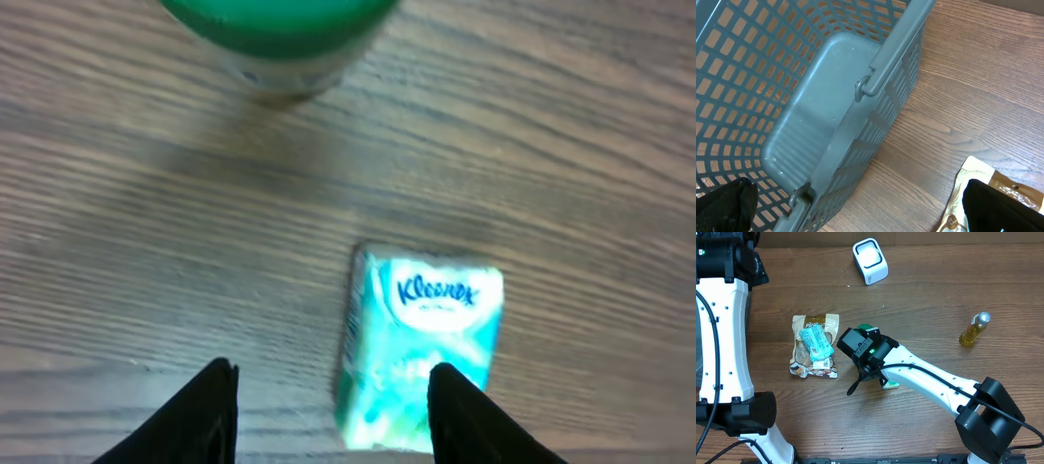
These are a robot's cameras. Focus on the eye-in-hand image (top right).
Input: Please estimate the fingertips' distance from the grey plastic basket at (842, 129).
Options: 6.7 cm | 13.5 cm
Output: 6.7 cm
